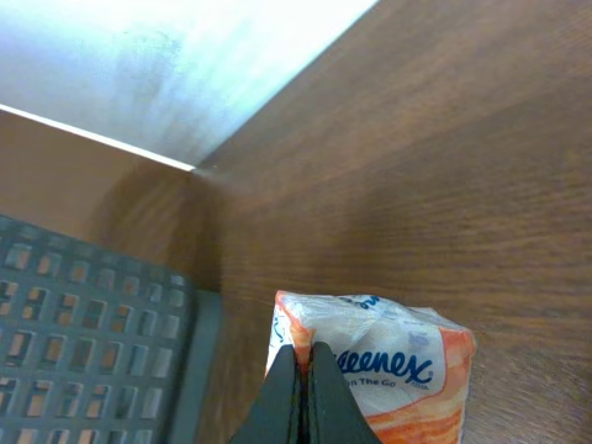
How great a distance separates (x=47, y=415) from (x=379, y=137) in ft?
1.119

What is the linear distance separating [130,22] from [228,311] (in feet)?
1.072

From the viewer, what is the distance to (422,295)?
0.189 m

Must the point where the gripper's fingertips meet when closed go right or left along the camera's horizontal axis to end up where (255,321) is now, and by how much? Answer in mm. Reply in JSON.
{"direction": "left", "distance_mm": 37}

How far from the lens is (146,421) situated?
14.66 inches

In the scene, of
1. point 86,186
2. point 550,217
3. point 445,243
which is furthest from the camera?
point 86,186

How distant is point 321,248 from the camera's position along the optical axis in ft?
0.942

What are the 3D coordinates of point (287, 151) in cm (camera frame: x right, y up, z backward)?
(-0.7, 7.0, -39.8)

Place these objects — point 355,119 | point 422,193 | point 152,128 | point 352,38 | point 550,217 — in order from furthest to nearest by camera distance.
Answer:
point 152,128, point 352,38, point 355,119, point 422,193, point 550,217

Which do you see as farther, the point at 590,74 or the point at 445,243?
the point at 445,243

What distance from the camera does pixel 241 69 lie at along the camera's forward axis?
469mm

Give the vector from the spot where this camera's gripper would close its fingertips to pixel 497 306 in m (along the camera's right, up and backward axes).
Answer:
(0.076, 0.001, -0.058)

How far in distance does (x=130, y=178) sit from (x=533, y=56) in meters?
0.751

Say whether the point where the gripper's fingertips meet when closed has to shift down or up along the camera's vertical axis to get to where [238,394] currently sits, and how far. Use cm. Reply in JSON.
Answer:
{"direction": "down", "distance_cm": 11.2}

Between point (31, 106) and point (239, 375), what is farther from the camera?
point (31, 106)

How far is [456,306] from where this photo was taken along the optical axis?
17.0 cm

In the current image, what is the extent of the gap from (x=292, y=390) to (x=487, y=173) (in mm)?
145

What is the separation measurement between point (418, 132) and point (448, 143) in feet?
0.091

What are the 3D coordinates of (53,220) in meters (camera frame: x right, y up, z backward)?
(-0.428, 0.003, -0.718)

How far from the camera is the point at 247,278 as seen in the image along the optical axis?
401 mm

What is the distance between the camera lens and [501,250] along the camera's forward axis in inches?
6.24

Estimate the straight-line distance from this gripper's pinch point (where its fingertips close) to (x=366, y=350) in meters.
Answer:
0.015

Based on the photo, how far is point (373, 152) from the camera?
0.263 meters

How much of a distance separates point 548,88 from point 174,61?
43.1 cm

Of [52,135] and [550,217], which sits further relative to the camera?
[52,135]

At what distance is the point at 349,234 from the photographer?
259mm

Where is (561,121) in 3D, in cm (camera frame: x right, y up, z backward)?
(10.3, 3.9, -15.0)
